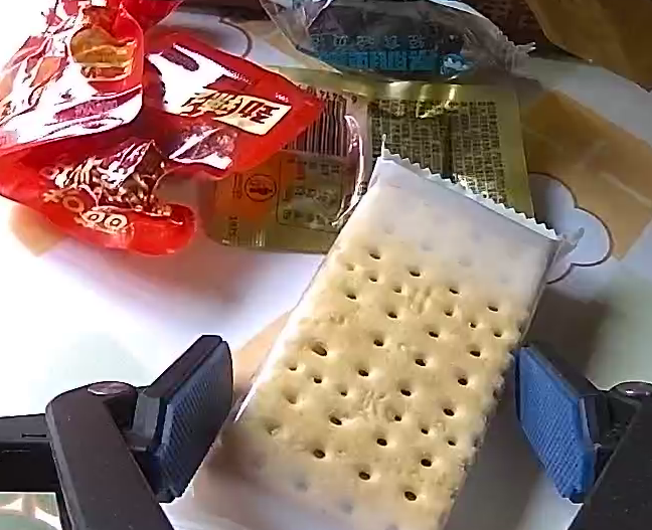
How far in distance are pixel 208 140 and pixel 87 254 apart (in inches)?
1.74

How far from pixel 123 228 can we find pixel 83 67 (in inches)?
2.30

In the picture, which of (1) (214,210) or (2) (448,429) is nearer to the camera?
(2) (448,429)

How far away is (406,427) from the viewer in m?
0.140

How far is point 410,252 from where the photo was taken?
159 millimetres

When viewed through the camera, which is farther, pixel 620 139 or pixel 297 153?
pixel 620 139

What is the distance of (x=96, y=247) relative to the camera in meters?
0.192

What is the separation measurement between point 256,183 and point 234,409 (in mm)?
81

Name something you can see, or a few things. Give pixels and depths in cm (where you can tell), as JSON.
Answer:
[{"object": "gold packet", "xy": [378, 140]}, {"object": "blue-white packet", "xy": [384, 20], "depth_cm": 19.6}, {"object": "clear-wrapped cracker pack", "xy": [400, 352]}]

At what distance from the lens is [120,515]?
7.6 centimetres

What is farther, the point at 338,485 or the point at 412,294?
the point at 412,294

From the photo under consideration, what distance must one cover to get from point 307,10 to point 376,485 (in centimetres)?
12.8

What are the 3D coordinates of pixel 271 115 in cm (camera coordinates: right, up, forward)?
(-1.5, 4.0, 20.1)

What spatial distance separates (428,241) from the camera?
161 millimetres

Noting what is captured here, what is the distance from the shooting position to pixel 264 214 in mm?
202

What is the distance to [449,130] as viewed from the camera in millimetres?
221

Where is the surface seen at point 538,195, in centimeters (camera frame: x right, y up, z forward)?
(6.2, 2.0, 21.6)

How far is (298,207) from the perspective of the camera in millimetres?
205
